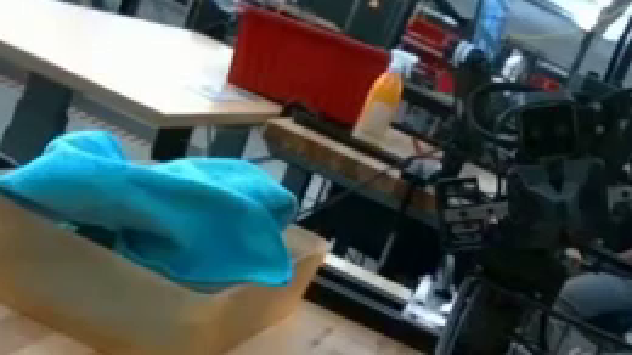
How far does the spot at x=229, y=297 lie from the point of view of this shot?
The photo places the spot at x=229, y=297 at a depth of 1.8 feet.

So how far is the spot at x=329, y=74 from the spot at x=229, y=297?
As the crow flies, the spot at x=329, y=74 to the spot at x=229, y=297 is 5.3 feet.

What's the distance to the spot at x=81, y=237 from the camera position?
From the lens, the spot at x=81, y=237 is about 1.7 feet away.

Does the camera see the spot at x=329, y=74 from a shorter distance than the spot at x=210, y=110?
Nope.

